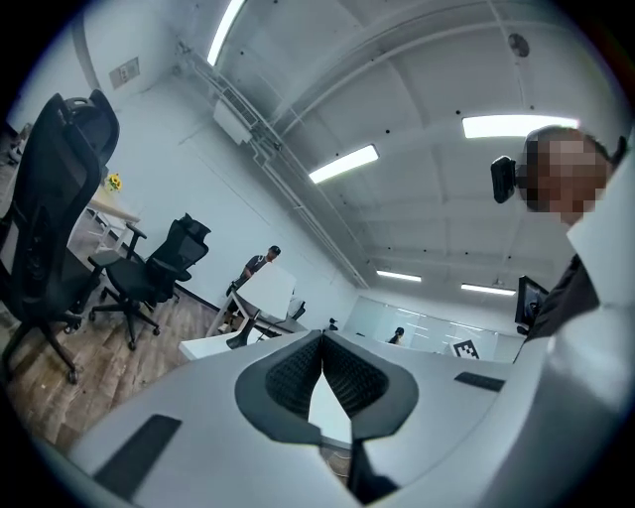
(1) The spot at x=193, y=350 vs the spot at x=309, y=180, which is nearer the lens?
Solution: spot at x=193, y=350
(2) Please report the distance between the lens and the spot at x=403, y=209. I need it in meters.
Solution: 2.95
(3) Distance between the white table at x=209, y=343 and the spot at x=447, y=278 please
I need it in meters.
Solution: 5.25
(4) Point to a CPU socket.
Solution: Not in the image
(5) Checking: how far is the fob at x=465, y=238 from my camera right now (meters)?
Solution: No fob visible
